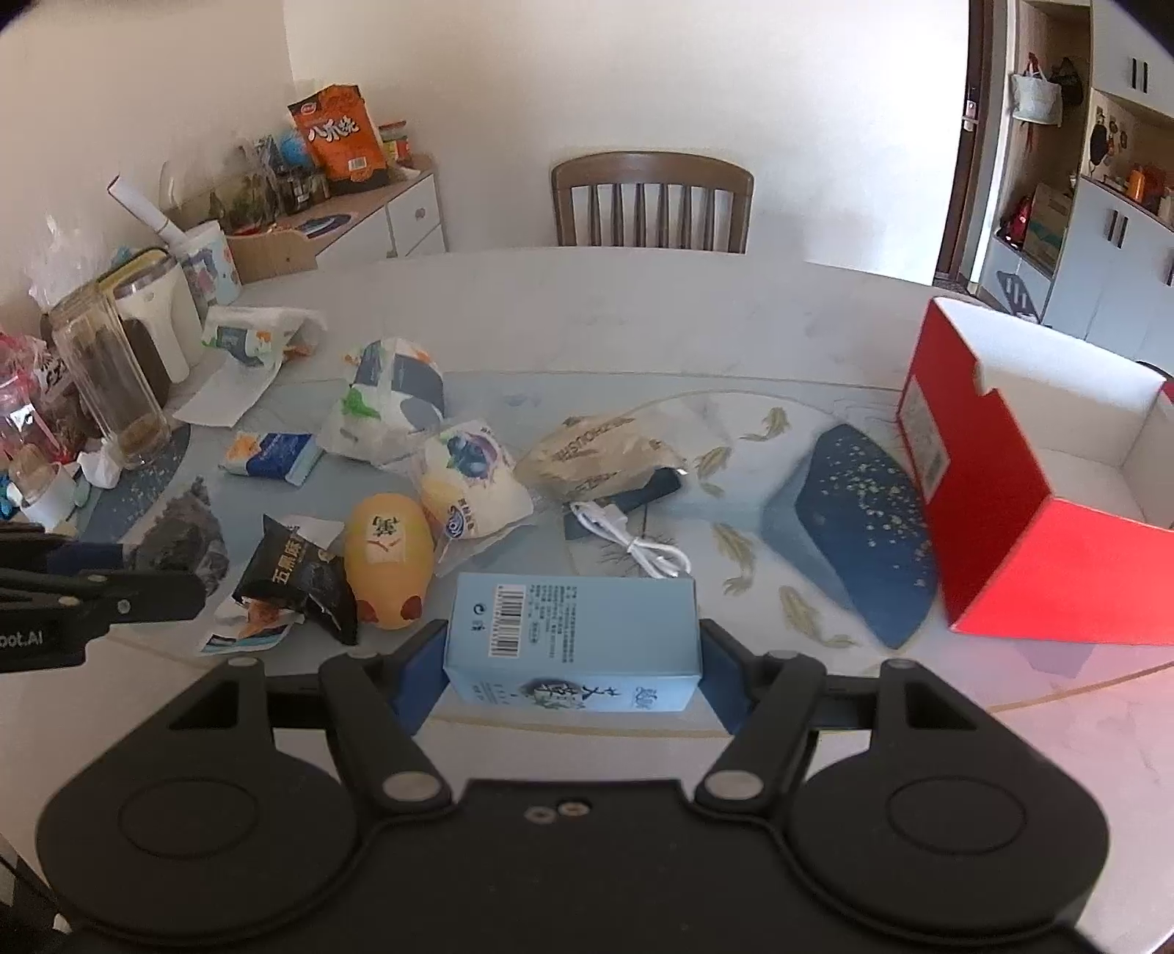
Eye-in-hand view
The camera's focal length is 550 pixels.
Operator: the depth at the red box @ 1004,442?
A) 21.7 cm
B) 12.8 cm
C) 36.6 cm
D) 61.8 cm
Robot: A
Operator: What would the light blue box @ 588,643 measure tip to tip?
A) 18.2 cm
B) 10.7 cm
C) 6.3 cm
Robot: C
